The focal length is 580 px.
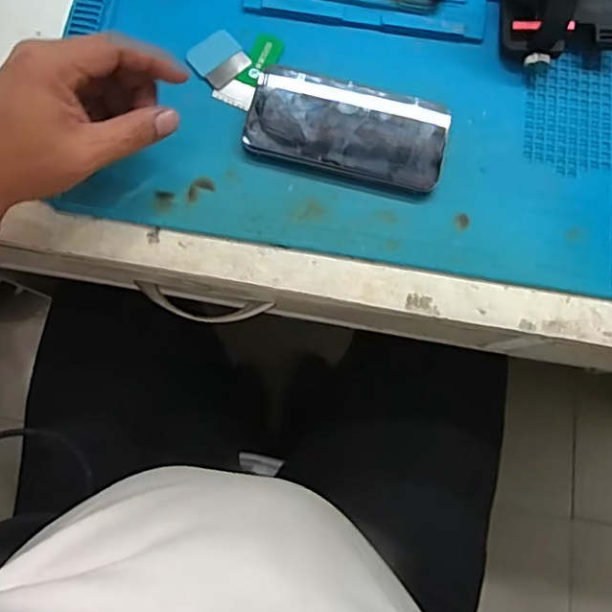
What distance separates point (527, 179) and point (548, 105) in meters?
0.065

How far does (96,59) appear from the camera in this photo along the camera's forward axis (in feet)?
1.058

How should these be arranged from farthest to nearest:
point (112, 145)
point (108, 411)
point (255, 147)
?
point (108, 411) → point (255, 147) → point (112, 145)

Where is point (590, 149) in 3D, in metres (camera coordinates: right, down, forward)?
(0.213, -0.120, 0.442)

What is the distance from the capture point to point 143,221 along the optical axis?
1.373 ft

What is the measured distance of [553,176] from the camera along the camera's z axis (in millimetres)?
437

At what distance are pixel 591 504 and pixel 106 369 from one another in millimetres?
911

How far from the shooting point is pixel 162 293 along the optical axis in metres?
0.493

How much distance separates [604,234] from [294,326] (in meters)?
0.724

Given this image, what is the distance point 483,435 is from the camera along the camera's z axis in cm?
62.2

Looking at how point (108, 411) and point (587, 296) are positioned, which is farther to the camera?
point (108, 411)

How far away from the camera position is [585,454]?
1.150 meters

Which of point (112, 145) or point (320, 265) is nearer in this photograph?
point (112, 145)

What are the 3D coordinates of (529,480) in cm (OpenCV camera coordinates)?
(40.3, 30.6, 114.0)

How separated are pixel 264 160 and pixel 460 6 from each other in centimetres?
20.2

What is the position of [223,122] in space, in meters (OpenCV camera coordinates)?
(-0.063, -0.140, 0.427)

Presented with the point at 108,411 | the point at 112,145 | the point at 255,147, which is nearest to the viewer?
the point at 112,145

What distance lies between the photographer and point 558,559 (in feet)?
3.679

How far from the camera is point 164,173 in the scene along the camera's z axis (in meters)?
0.422

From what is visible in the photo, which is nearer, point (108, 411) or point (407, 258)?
point (407, 258)

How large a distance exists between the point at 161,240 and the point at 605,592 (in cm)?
107.2

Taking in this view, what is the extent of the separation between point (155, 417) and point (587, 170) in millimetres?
551

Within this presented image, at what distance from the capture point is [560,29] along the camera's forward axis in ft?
1.316
